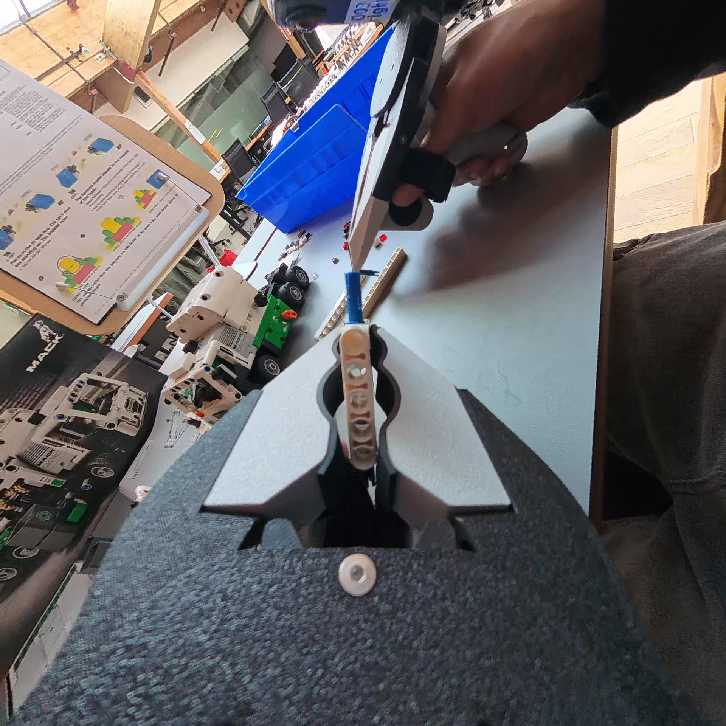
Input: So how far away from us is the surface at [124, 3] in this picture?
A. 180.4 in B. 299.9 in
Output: A
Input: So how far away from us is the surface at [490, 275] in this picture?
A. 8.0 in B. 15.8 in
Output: A
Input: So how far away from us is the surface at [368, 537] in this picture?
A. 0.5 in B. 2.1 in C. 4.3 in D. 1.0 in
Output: C
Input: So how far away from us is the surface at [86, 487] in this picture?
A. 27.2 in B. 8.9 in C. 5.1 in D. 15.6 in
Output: D
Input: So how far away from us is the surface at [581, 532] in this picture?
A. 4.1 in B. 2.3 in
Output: B
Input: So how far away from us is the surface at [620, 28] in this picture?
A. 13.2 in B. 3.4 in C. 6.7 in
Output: C
